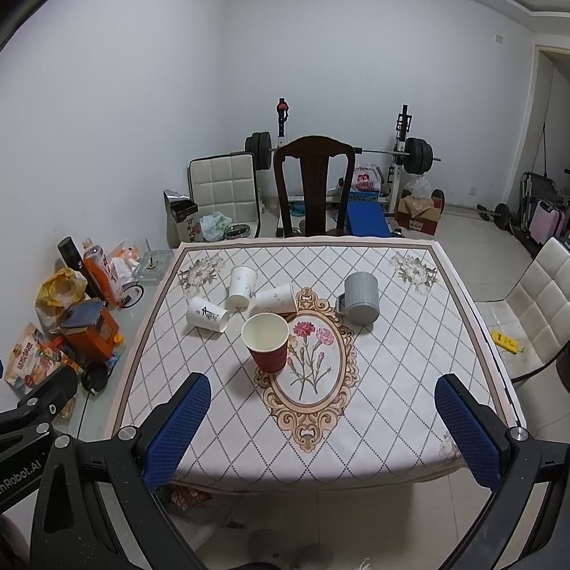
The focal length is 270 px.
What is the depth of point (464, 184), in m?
2.490
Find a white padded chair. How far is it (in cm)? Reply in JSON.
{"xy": [552, 302], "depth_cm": 83.1}
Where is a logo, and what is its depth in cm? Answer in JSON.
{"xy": [206, 314], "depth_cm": 57.4}
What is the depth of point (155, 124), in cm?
89.3
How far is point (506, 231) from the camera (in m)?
2.527
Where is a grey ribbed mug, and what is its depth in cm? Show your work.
Position in the image: (361, 297)
Edge pixels: (357, 271), (357, 327)
Size in the image = 327 − 271 = 56 px
Real size ≈ 13.2 cm
Distance from the camera = focal length × real size / size in the image = 270 × 13.2 / 56 = 63.6 cm
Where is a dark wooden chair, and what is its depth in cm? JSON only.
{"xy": [315, 184], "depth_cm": 134.3}
